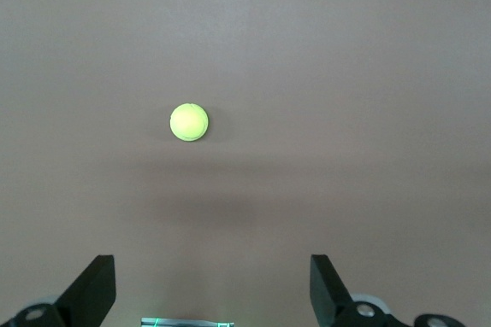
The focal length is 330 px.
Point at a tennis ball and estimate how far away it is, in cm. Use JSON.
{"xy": [188, 123], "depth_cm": 56.4}
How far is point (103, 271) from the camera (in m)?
0.14
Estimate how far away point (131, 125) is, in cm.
61.8
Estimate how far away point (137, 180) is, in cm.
63.6
